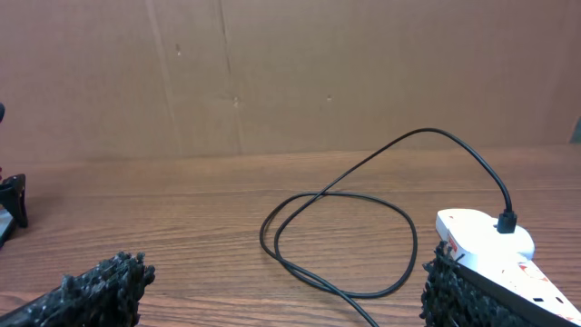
- Measured from the camera, is the spot at (x=389, y=33) farther than the spot at (x=268, y=141)?
= no
- am i right that the spot at (x=143, y=209) is further from camera than the spot at (x=538, y=213)
= yes
- Does the camera see the spot at (x=386, y=130) from a shorter distance than the spot at (x=565, y=277)?
= no
- Is the gap between the camera and the spot at (x=249, y=152) smaller than 50 inches?
= yes
- how far is the spot at (x=565, y=277) from the spot at (x=389, y=33) in real life
(Unit: inches)
= 17.0
- From the spot at (x=386, y=130), how far is the spot at (x=143, y=209) (inches)?
= 18.9
